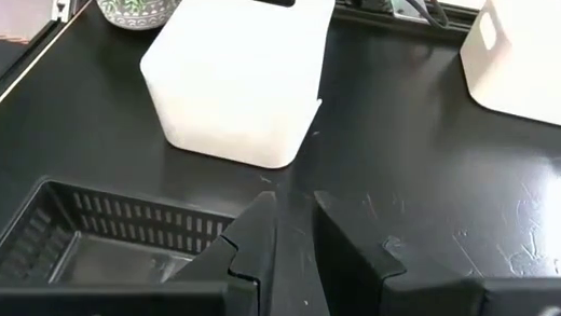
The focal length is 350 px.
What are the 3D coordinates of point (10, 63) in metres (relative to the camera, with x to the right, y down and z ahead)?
(-0.289, -0.101, 0.359)

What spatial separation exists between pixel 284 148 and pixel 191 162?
0.085m

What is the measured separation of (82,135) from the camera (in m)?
0.315

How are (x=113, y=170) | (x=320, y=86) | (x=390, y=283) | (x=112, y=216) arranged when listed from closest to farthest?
(x=390, y=283), (x=112, y=216), (x=113, y=170), (x=320, y=86)

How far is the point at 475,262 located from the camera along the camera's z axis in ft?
0.949

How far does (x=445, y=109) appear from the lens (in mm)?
403

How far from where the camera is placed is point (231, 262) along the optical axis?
0.064m

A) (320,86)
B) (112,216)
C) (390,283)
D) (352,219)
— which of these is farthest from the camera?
(320,86)

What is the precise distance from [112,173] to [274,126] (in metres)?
0.145

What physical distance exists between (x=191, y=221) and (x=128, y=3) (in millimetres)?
297

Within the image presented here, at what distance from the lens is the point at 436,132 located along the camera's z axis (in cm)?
37.9

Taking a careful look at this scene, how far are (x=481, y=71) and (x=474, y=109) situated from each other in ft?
0.139

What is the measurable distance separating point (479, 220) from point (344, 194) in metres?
0.121

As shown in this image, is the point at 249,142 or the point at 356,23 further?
the point at 356,23

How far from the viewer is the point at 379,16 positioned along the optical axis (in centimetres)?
48.1

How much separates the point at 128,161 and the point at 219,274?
0.900 ft

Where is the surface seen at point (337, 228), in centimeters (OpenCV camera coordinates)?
(1.3, 1.6, 8.1)

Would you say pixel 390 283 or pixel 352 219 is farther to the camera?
pixel 352 219

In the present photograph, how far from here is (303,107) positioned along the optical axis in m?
0.257

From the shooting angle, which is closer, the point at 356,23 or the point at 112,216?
the point at 112,216

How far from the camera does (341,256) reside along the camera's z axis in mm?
80

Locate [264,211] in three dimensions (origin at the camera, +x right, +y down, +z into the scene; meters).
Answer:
(-0.004, 0.014, 0.090)

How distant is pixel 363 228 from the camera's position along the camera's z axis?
0.265 feet
